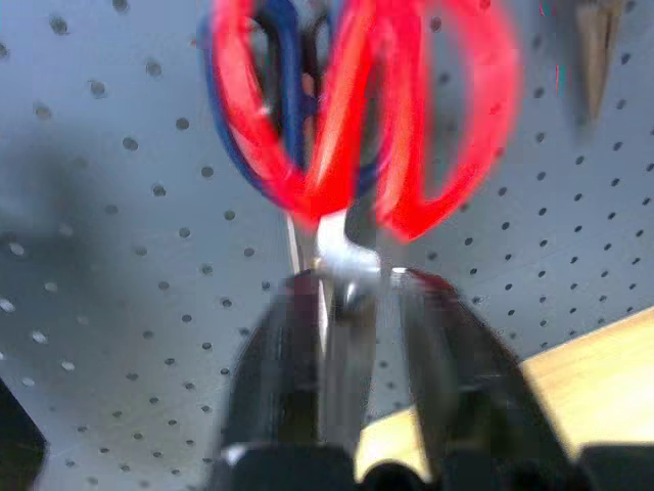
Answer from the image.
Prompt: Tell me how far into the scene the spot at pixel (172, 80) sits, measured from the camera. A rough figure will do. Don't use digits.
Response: Seventeen centimetres

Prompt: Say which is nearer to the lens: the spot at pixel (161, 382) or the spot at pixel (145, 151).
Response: The spot at pixel (145, 151)

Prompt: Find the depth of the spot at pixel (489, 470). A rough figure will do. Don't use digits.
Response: Five centimetres

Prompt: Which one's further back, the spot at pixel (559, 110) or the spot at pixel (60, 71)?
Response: The spot at pixel (559, 110)

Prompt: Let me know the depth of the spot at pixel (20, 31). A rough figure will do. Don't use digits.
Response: Fifteen centimetres

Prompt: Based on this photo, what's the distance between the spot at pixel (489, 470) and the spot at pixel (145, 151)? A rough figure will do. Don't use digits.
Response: Eighteen centimetres

